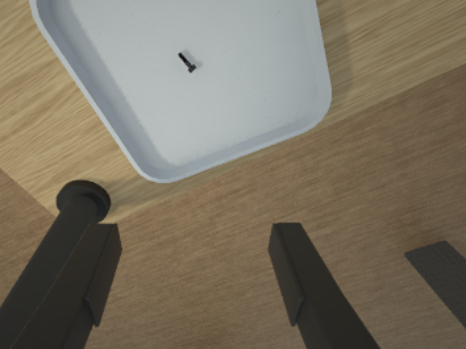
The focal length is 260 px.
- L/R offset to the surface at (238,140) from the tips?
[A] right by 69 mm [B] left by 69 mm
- [A] right by 69 mm
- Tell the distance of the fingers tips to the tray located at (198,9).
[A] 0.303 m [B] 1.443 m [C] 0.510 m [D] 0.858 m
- [A] 0.303 m
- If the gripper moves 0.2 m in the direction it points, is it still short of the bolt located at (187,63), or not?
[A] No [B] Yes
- [B] Yes
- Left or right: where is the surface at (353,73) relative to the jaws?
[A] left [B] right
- [B] right
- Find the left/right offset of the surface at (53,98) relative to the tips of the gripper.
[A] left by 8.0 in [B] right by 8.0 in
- [A] left by 8.0 in
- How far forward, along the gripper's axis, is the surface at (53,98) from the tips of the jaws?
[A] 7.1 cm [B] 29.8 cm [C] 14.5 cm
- [B] 29.8 cm
